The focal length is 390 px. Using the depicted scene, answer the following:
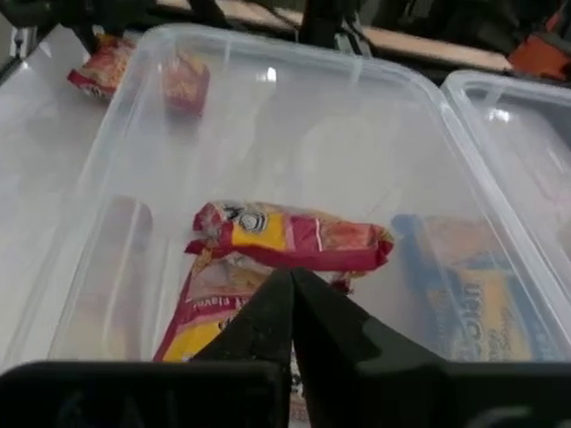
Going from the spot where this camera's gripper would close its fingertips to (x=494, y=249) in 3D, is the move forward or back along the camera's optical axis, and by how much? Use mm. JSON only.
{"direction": "forward", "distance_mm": 72}

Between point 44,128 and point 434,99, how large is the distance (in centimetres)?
33.9

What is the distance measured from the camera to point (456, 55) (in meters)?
0.662

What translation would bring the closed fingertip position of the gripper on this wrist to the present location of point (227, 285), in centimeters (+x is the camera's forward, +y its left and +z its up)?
(12.0, 3.6, -2.5)

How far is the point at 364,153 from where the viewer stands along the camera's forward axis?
29.3 centimetres

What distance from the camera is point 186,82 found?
0.242 m

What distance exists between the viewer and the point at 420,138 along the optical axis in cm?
25.9

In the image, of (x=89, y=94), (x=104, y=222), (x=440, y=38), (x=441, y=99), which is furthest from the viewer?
(x=440, y=38)

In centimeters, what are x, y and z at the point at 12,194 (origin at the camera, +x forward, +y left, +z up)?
(29.2, 22.2, 1.6)

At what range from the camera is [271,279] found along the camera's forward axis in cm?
9.5

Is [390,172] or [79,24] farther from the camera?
[79,24]

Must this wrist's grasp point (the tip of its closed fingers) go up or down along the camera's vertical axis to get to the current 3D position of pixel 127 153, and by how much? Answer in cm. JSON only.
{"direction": "up", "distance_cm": 4.6}

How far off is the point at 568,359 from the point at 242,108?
21.5cm

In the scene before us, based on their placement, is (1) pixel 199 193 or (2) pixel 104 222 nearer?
(2) pixel 104 222

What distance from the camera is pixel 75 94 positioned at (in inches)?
15.46

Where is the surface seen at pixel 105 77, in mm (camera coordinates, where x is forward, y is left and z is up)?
(367, 180, 136)

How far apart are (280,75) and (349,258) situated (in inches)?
4.93

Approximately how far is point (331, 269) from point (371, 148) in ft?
0.367

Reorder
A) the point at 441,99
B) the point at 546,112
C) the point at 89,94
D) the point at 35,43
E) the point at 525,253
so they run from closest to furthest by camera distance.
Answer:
the point at 525,253 → the point at 441,99 → the point at 546,112 → the point at 89,94 → the point at 35,43

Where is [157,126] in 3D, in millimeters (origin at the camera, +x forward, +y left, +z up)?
(234, 80, 55)

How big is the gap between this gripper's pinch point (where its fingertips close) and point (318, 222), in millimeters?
119

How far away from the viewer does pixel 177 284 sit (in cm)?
27.8

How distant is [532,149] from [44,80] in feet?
1.551

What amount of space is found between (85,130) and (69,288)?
0.298 meters

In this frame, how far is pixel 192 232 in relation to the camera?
31.2 cm

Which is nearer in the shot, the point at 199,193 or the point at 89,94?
the point at 199,193

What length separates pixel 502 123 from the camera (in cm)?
29.9
